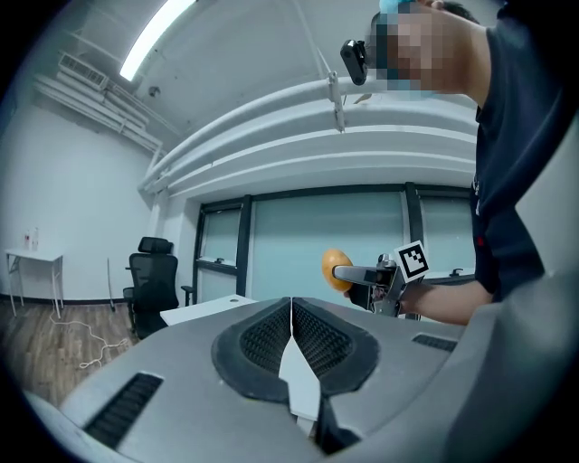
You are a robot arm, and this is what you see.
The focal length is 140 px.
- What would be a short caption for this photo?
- Person holding a gripper with an orange object
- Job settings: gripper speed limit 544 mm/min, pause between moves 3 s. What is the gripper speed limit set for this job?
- The gripper speed limit is 544 mm/min.
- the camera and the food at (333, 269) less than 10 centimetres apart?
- no
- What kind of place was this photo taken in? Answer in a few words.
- An indoor room, like an office
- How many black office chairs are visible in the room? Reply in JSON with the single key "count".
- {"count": 1}
